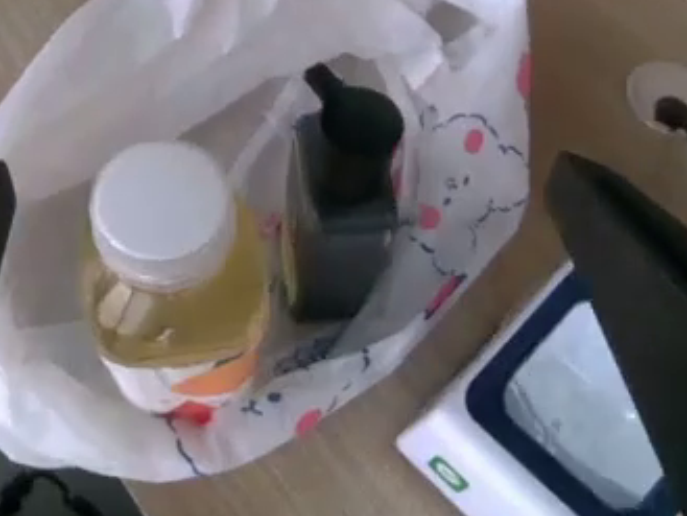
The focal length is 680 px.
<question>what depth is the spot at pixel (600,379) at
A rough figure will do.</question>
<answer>Somewhere near 30 centimeters.</answer>
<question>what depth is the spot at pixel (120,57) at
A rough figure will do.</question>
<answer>Somewhere near 34 centimeters.</answer>
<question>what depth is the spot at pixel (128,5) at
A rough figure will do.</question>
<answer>Somewhere near 33 centimeters.</answer>
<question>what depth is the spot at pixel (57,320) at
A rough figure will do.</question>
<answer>Somewhere near 32 centimeters.</answer>
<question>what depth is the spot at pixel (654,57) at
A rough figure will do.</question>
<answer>Somewhere near 47 centimeters.</answer>
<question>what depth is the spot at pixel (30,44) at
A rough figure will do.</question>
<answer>Somewhere near 39 centimeters.</answer>
